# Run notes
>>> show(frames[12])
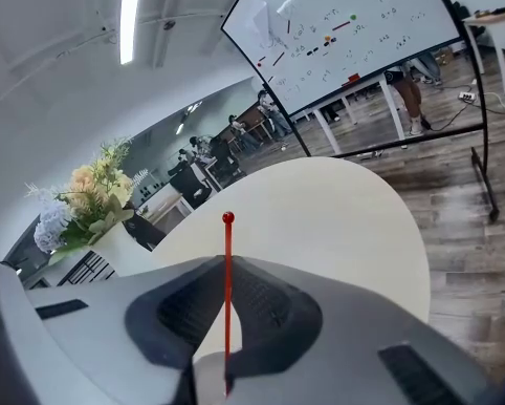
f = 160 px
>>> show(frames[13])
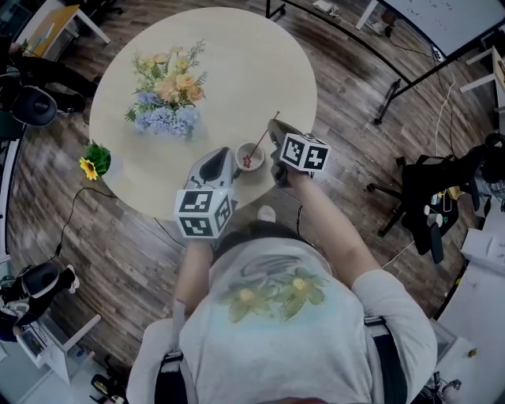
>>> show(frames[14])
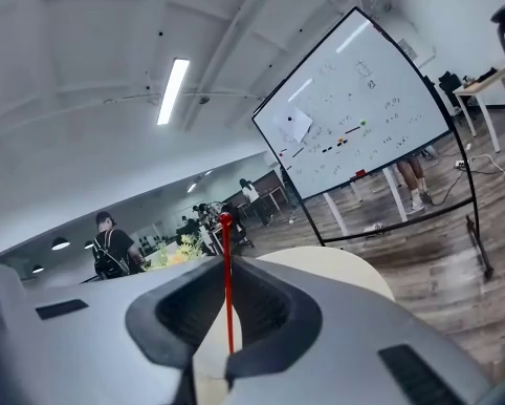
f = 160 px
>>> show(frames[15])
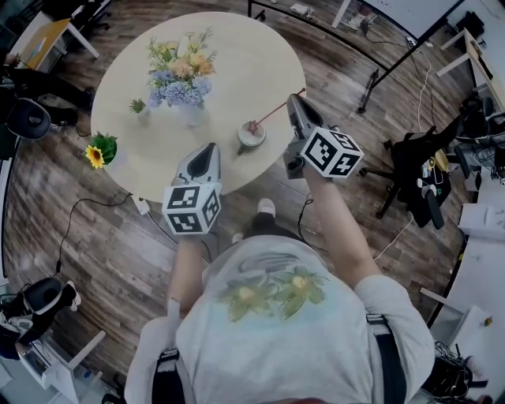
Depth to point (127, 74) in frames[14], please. Roughly 1.40 m from the viewpoint.
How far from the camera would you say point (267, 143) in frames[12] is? That's 4.12 m.
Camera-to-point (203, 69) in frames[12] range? It's about 2.93 m away.
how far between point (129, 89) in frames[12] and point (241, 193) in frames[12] That's roughly 3.35 m.
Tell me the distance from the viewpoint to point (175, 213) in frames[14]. The depth is 3.92 m.
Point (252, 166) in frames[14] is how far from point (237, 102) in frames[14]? 2.05 m
